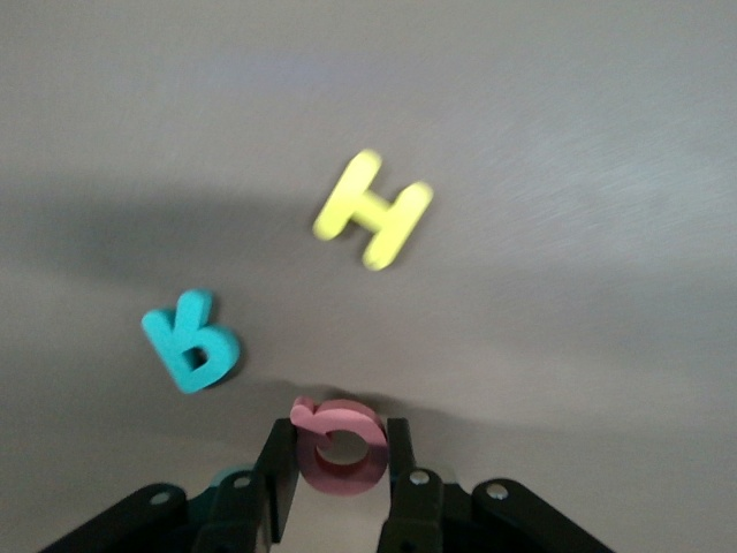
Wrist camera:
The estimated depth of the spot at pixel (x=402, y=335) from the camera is 168 mm.
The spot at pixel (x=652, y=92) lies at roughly 150 mm from the camera.
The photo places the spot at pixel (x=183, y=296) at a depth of 163 mm.
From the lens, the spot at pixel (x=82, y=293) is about 173 mm away.
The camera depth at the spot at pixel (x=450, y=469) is 175 mm.
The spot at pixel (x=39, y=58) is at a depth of 160 mm.
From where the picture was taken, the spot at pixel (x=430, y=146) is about 157 mm away.
